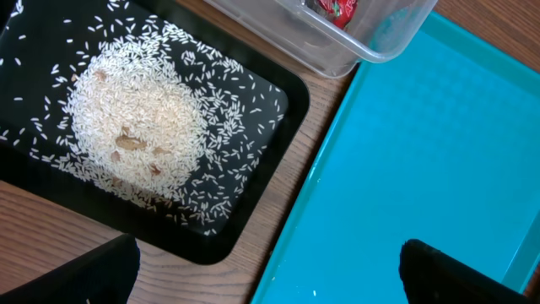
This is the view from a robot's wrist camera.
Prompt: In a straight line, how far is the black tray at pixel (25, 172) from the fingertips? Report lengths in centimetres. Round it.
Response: 25 centimetres

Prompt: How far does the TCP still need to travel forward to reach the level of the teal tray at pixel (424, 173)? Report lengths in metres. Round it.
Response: 0.19 metres

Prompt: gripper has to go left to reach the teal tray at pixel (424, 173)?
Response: no

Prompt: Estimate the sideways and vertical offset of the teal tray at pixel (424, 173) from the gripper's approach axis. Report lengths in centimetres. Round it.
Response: 17 centimetres right, then 8 centimetres down

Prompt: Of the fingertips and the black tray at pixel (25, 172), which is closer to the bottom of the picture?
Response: the fingertips

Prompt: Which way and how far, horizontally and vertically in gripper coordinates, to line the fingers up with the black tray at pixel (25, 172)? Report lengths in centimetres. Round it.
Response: 21 centimetres left, then 5 centimetres down

